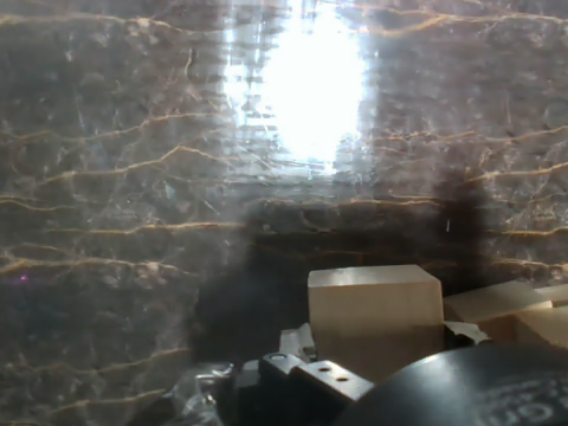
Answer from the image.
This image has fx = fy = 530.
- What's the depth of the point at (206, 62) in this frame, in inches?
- approx. 12.7 in
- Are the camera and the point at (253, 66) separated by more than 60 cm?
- no
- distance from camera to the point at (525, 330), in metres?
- approx. 0.272 m
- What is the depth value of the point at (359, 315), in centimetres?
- approx. 18.4 cm
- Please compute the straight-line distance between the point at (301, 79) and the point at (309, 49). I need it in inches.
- approx. 0.7 in
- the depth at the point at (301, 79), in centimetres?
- approx. 32.3 cm
